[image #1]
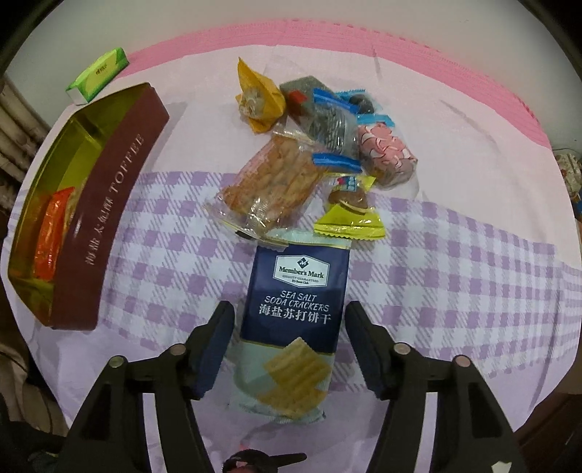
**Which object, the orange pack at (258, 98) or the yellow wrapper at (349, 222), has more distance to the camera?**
The orange pack.

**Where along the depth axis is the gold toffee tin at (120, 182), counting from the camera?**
163 mm.

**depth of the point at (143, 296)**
155 mm.

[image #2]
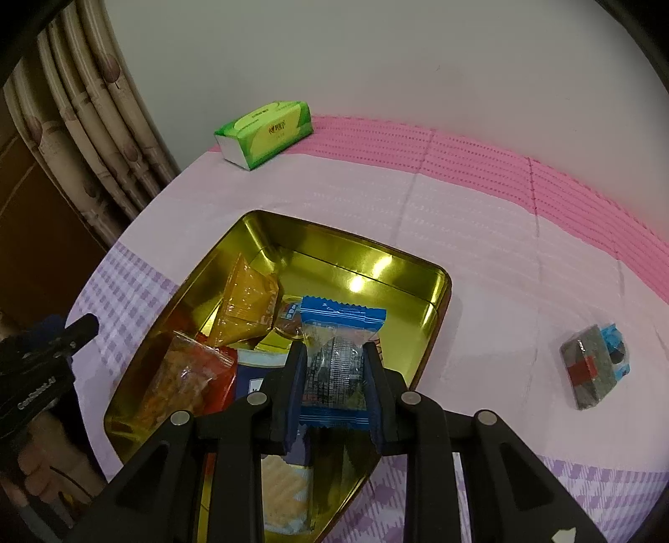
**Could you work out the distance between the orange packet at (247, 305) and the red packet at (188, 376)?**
70 mm.

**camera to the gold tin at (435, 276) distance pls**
163 mm.

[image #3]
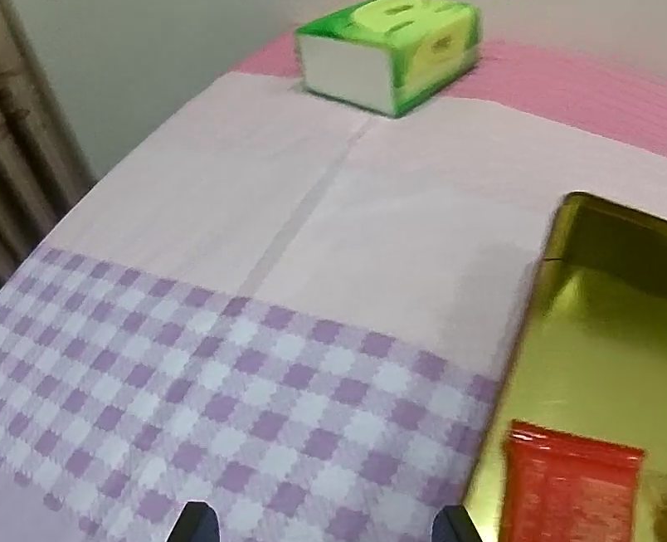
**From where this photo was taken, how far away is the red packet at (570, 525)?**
153 mm.

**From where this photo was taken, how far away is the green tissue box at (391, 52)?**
343 mm.

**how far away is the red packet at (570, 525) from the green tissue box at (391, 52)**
314 mm.

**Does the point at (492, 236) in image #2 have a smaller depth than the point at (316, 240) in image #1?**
No.

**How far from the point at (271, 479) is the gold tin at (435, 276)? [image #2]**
162 mm.

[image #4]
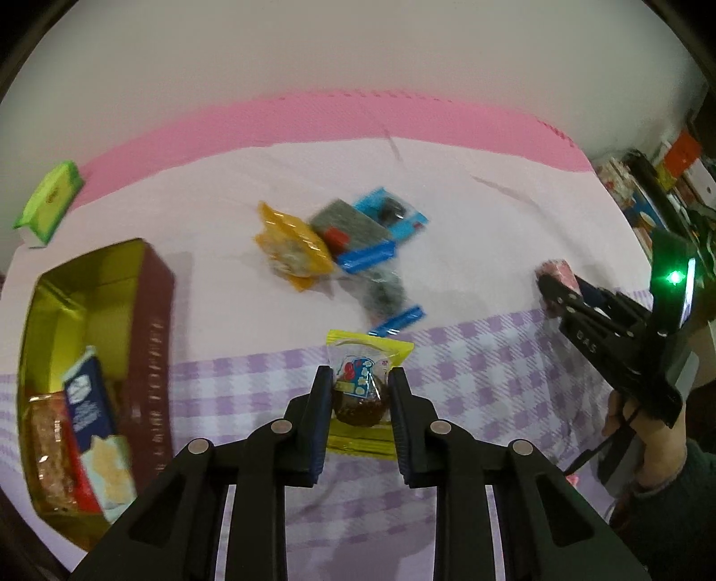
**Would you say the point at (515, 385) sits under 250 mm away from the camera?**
Yes.

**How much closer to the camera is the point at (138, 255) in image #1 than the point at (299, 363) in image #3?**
65 mm.

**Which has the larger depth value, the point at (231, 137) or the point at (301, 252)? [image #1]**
The point at (231, 137).

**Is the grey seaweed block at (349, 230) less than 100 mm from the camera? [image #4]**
No.

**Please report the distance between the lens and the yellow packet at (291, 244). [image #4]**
180 mm.

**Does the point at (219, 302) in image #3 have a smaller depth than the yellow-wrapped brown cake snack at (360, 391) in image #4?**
No.

